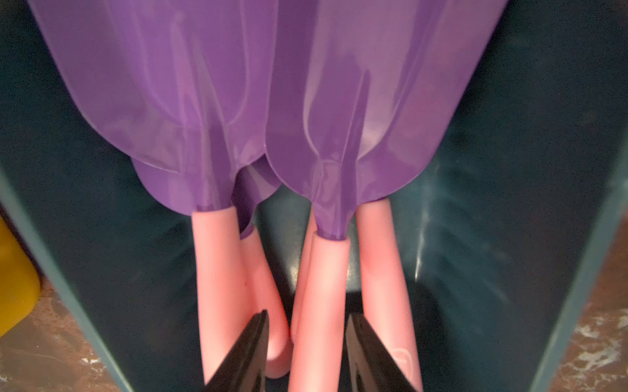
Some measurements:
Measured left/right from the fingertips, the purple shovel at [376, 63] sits 0.023m to the right.
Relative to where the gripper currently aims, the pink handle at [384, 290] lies 0.035m to the right and 0.008m up.
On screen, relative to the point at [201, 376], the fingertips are higher.
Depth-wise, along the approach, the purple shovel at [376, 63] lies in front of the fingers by 0.023m.
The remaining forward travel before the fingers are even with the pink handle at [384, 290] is 0.009m.
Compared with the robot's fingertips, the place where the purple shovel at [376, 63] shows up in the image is higher.
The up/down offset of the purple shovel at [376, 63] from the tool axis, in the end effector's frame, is 0.092m up.
